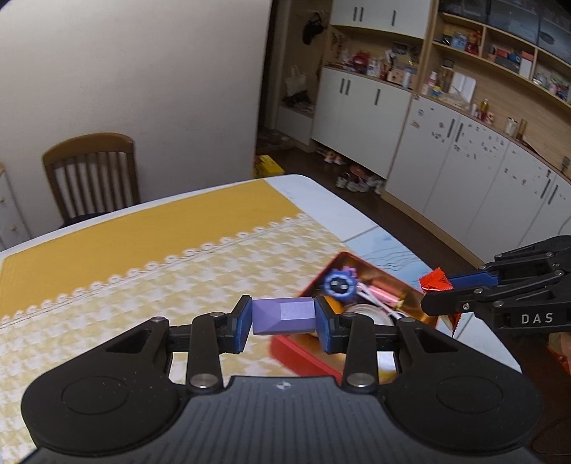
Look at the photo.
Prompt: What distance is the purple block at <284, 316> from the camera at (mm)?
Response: 132

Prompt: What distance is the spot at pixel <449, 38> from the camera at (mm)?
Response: 1311

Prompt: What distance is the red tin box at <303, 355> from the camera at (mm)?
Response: 270

